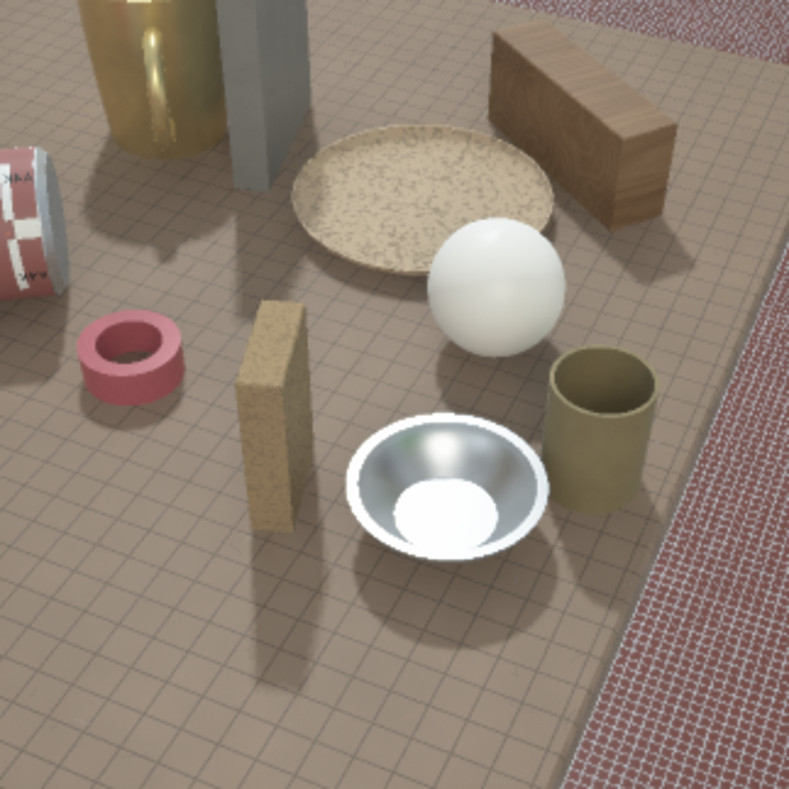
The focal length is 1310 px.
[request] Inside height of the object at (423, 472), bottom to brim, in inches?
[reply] 0.8
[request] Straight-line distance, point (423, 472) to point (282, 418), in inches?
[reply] 3.4
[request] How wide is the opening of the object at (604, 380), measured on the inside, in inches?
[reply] 1.7
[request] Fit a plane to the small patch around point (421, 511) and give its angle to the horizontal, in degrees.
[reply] 0
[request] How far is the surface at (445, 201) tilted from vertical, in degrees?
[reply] 90
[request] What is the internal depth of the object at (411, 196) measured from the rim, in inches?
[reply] 0.4
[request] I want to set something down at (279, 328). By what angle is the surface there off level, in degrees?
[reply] 0
